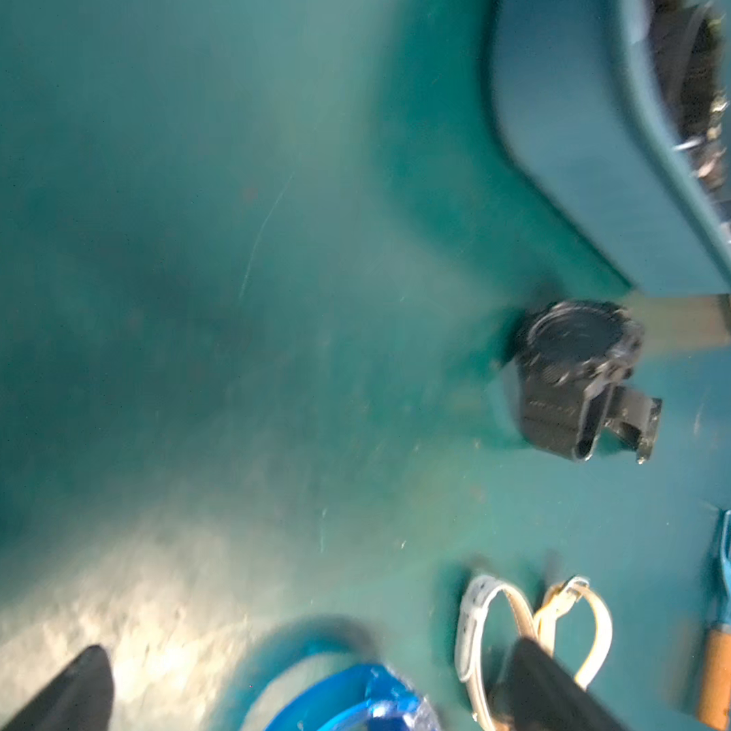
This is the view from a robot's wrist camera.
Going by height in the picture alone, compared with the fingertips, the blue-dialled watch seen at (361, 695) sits lower.
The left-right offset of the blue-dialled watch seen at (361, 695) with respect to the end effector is 0.7 inches to the right.
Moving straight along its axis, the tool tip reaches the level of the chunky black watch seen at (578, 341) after 5.2 inches.
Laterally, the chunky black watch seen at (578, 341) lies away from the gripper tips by 4.9 inches to the right.
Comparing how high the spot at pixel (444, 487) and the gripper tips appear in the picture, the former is higher.
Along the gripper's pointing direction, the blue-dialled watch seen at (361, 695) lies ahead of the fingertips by 1.5 inches.
